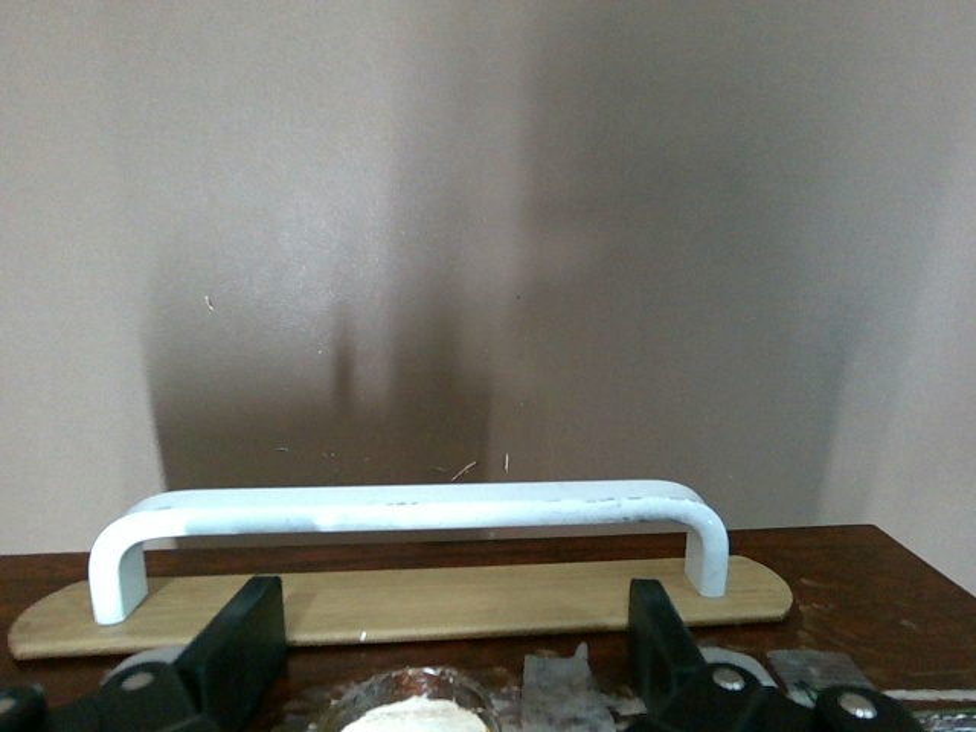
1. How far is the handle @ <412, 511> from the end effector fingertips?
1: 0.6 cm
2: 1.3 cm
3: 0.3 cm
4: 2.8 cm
4
